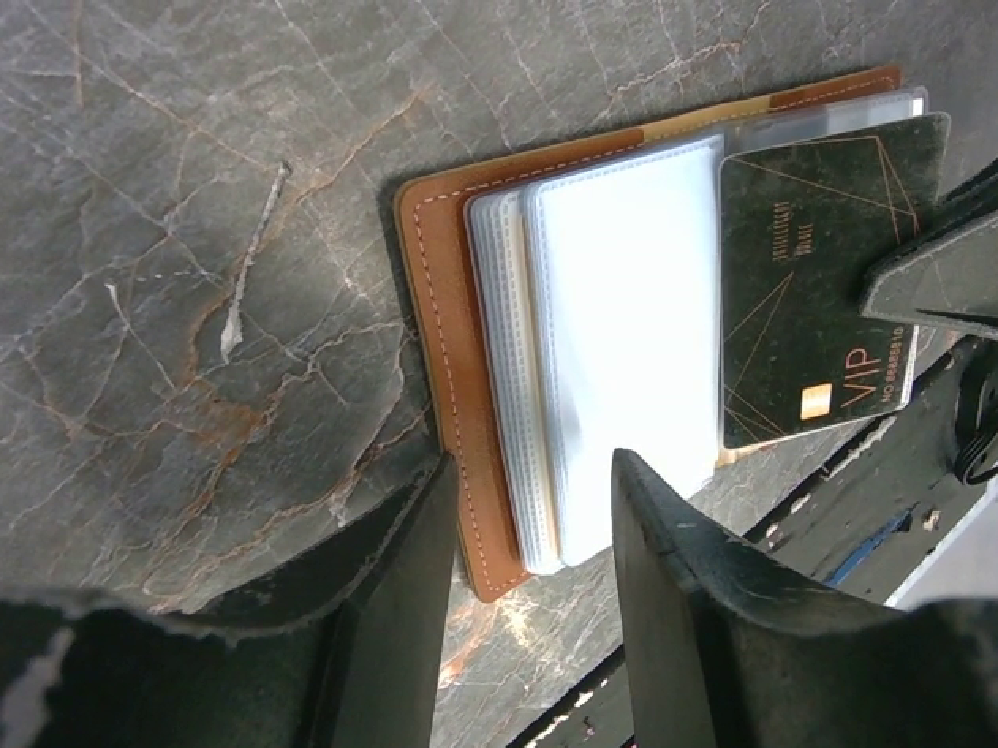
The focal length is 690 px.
Input: Sideways, where's the black card @ column 827, row 198 compared to the fingertips, in centimeters?
Output: right by 6.9
Input: find the forward offset of the black card @ column 827, row 198 from the fingertips along the approach axis
(in centimeters) Number only.
Output: 5.1
